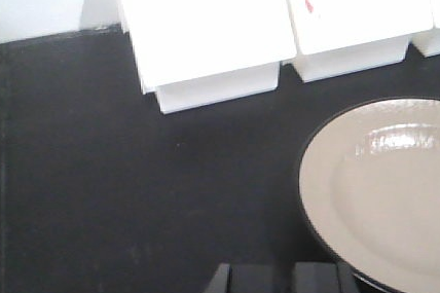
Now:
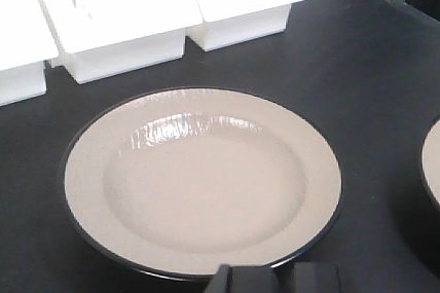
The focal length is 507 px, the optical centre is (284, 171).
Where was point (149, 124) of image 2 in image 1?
[374, 132]
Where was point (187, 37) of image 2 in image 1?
[410, 42]
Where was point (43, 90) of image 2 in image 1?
[274, 87]
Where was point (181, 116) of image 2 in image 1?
[405, 126]
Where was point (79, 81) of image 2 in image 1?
[305, 80]
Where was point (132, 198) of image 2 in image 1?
[356, 205]
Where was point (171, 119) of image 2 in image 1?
[394, 129]
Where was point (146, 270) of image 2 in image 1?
[373, 283]
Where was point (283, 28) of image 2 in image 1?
out of view
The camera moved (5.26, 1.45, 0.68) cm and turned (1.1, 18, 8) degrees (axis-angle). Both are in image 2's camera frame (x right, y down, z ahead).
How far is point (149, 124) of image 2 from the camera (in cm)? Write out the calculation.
In image 1: (374, 132)
Lens distortion: small
With the camera's turn undone = (374, 132) rotated by (-1.1, -18, -8) degrees = (208, 141)
Disparity in x = 208 − 149 = 59 px
Pixels from centre = 208 − 284 = -76 px
Depth = (focal length × move right − pixels from centre × move ahead) / disparity = (507 × 5.26 − (-76) × 0.68) / 59 = (2666.82 − (-51.68)) / 59 = 2718.5 / 59 = 46.1 cm
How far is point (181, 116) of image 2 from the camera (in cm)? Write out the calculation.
In image 1: (405, 126)
Lens distortion: small
With the camera's turn undone = (405, 126) rotated by (-1.1, -18, -8) degrees = (237, 132)
Disparity in x = 237 − 181 = 56 px
Pixels from centre = 237 − 284 = -47 px
Depth = (focal length × move right − pixels from centre × move ahead) / disparity = (507 × 5.26 − (-47) × 0.68) / 56 = (2666.82 − (-31.96)) / 56 = 2698.78 / 56 = 48.2 cm
